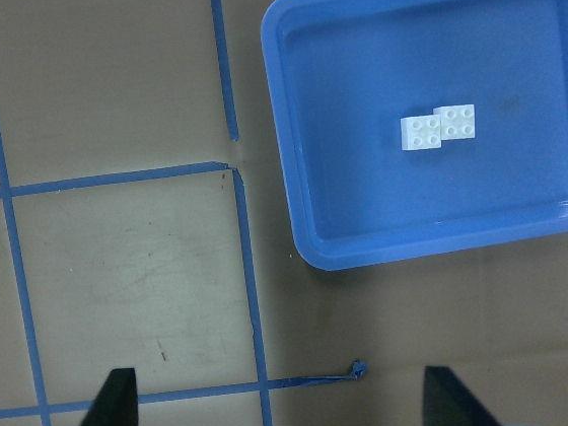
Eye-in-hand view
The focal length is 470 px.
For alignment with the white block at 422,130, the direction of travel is right.
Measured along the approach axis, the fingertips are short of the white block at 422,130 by 302 millimeters.
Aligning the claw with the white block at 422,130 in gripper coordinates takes 157 millimeters to the right and 97 millimeters up.
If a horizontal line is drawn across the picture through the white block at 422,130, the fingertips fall below it.
